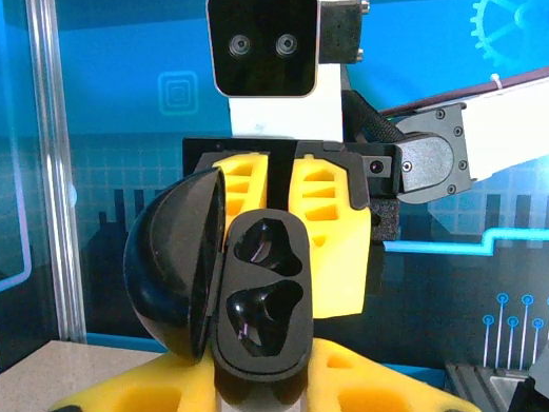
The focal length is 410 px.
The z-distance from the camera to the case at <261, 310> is 8.6 cm.
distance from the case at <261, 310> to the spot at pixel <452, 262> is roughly 66.8 cm
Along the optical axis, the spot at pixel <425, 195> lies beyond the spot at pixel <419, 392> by 19.3 cm.
